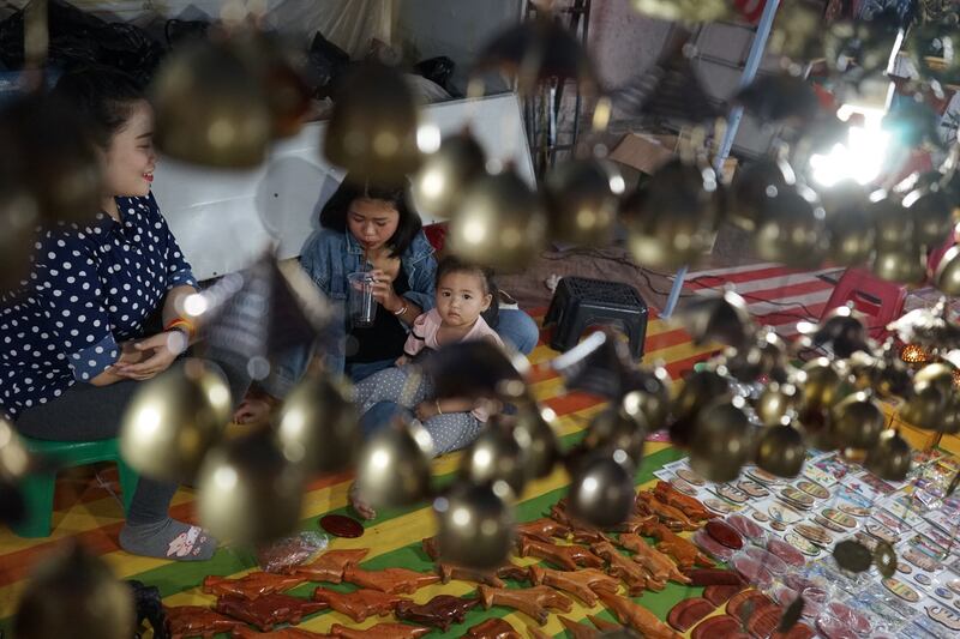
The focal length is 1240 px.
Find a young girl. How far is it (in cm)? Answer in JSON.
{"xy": [435, 335], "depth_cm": 272.1}
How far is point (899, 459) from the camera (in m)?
1.58
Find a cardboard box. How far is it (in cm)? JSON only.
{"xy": [655, 154], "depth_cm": 473.6}
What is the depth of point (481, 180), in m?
1.28
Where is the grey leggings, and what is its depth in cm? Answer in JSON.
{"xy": [105, 423], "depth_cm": 225.6}
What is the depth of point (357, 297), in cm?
271.0
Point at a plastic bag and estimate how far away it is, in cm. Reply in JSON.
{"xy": [291, 552], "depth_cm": 235.0}
